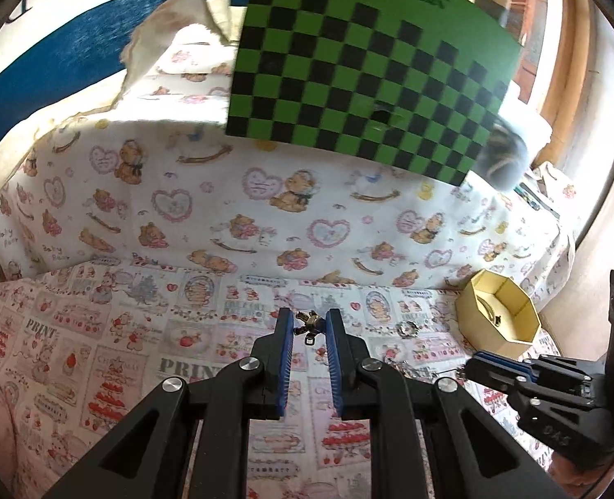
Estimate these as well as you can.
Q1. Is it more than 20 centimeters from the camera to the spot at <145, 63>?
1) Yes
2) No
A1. 2

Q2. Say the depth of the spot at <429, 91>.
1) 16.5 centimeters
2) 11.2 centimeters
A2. 2

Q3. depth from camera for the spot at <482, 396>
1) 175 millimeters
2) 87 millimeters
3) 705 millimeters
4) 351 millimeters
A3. 1

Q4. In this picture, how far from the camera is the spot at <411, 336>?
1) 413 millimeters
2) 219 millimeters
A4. 2

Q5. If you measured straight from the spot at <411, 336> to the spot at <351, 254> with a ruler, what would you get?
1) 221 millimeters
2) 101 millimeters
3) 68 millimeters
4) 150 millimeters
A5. 2

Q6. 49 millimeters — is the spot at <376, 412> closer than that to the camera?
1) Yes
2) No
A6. 2

